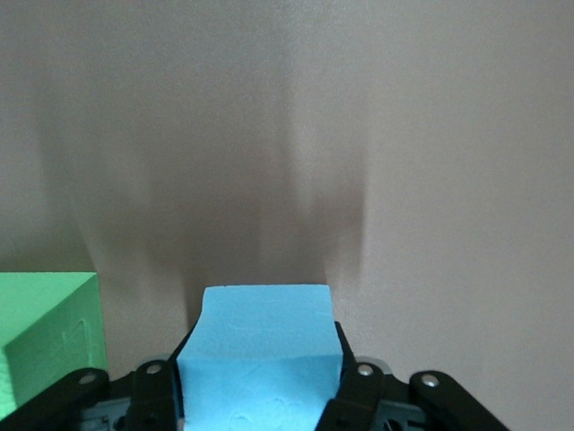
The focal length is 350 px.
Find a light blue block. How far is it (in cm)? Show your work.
Position in the image: (260, 361)
Endpoints: (178, 357), (342, 357)
Size in the image = 342 − 178 = 164 px
True size ≈ 5.4 cm
Distance = focal length × true size / size in the image = 350 × 5.4 / 164 = 11.5 cm
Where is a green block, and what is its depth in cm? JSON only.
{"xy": [50, 310], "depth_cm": 12.6}
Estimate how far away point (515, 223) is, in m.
0.171
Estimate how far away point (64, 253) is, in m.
0.160
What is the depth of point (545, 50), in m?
0.155
